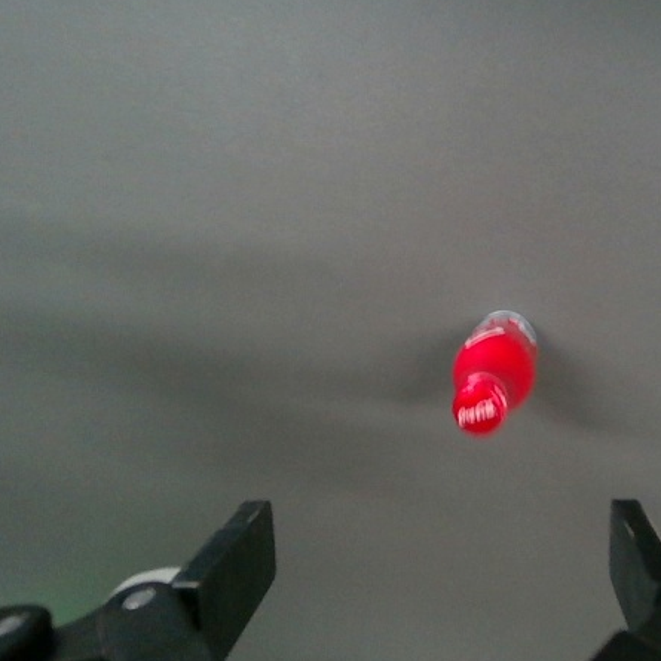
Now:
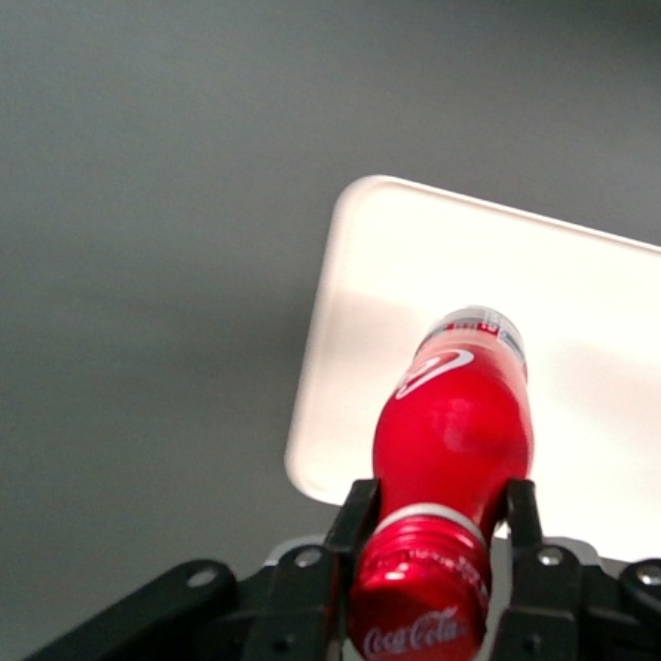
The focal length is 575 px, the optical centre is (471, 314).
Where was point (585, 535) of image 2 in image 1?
out of view
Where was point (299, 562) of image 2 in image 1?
on the gripper
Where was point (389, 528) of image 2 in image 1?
moved
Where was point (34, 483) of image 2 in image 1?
[482, 489]
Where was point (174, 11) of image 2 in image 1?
[628, 25]
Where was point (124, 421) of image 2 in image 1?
[568, 422]
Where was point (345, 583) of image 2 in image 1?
on the gripper
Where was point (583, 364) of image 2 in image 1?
out of view
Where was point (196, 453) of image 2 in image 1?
[638, 451]
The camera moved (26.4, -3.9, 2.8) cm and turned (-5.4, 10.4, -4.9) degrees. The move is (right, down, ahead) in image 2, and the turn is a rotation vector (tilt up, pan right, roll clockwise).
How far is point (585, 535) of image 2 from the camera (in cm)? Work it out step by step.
In image 1: out of view, so can't triangulate
Depth ≈ 50.0 cm
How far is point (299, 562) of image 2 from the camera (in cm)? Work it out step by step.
In image 1: it moves with the camera, so can't triangulate
Depth ≈ 10.9 cm
